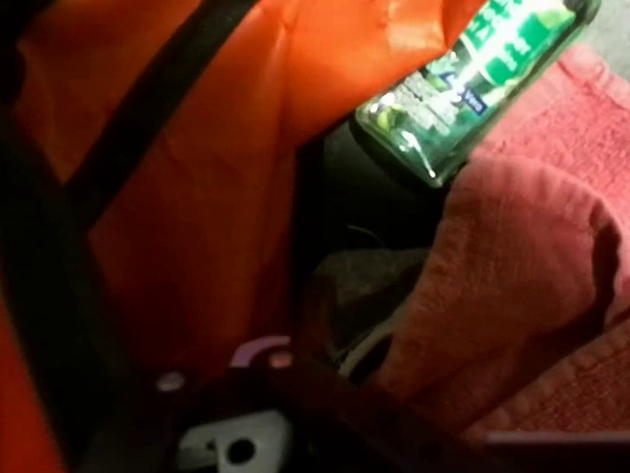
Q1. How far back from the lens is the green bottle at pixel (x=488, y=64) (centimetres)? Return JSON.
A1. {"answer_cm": 19.3}

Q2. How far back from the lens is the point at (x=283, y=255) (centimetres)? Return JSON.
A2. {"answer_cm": 21.7}

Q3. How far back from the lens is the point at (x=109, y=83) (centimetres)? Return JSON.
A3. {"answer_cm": 18.0}

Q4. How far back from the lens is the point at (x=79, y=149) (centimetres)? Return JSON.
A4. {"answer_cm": 18.2}

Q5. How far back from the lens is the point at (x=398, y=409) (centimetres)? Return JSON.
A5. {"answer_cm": 9.3}

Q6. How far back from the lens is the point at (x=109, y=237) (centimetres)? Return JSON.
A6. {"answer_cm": 18.9}

